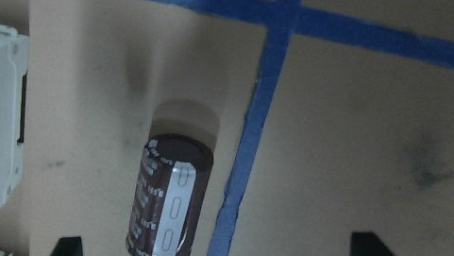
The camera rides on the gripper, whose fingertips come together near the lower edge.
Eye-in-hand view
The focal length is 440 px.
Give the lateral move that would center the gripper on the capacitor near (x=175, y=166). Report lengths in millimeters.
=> left by 14 millimeters
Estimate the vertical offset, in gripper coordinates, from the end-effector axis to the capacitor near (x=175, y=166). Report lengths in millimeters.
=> up by 25 millimeters
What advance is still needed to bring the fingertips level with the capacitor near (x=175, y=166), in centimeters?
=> approx. 1.3 centimeters
